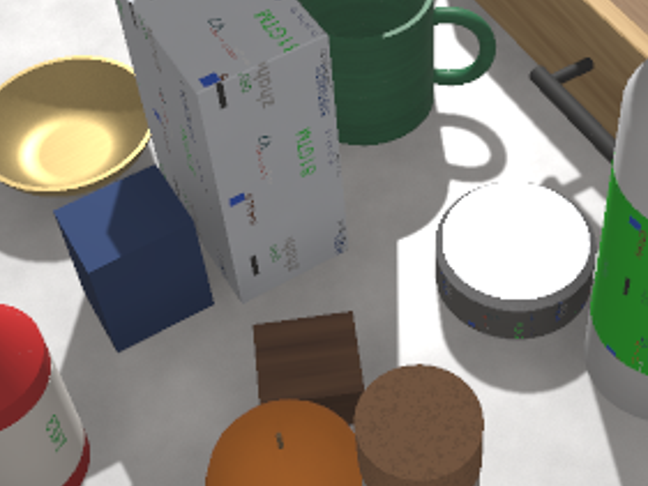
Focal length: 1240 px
In this photo, does the block located at column 310, row 362 lie less than 100 cm from the point the shot was taken from? Write 1 for yes and 0 for no. 1
Depth reading at the mug located at column 388, row 65? 69.2 cm
Depth reading at the can located at column 515, row 259? 64.2 cm
